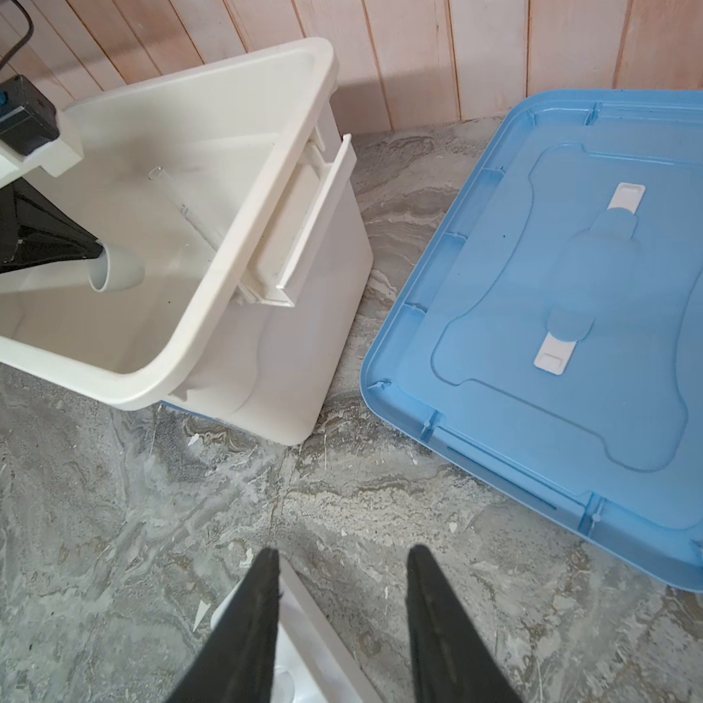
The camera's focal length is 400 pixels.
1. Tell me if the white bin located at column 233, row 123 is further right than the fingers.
No.
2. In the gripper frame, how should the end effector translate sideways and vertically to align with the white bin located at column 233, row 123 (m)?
You'd move 0.083 meters to the left and 0.091 meters up.
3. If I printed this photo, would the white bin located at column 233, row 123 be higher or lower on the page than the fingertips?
In the photo, the white bin located at column 233, row 123 appears higher than the fingertips.
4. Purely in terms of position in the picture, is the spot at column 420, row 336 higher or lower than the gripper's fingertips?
The spot at column 420, row 336 is higher in the picture.
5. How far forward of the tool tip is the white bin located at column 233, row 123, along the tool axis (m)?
I'd say 0.304 meters.
